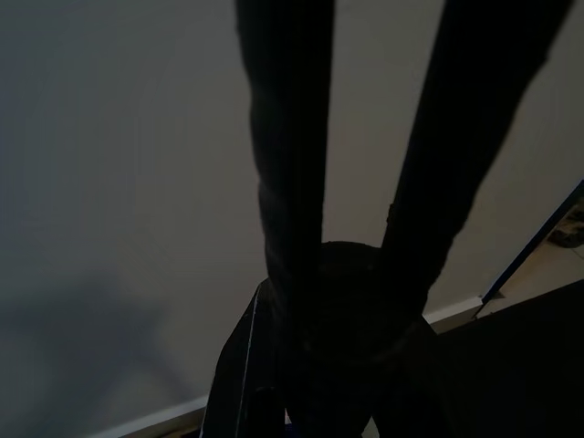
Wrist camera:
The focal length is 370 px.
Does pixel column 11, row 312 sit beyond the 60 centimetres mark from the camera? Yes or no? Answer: No.
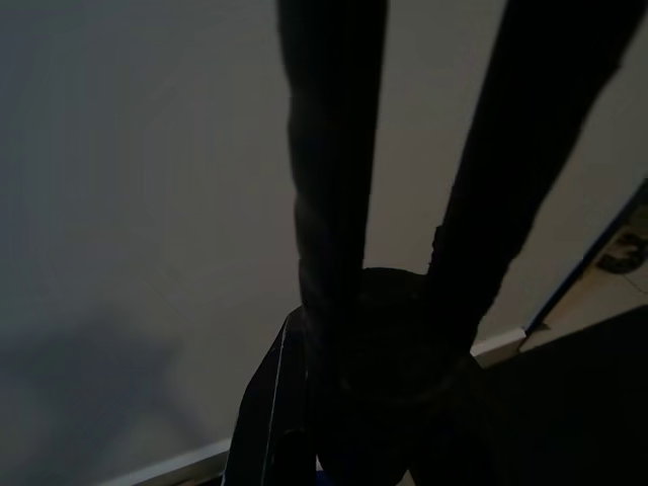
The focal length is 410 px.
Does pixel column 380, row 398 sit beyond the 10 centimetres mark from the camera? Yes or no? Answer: No.
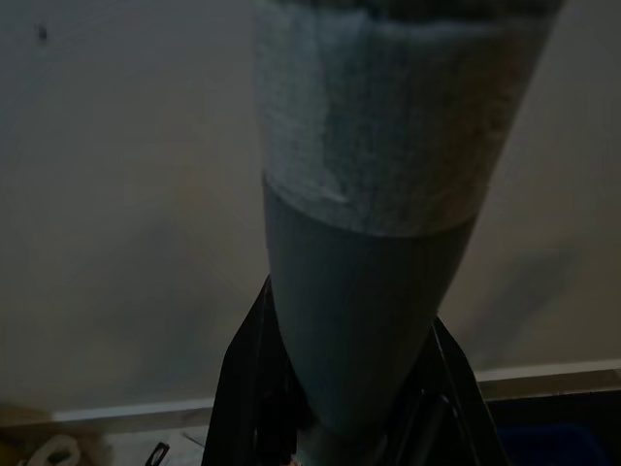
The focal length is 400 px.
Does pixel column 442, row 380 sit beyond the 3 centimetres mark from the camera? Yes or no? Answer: Yes.
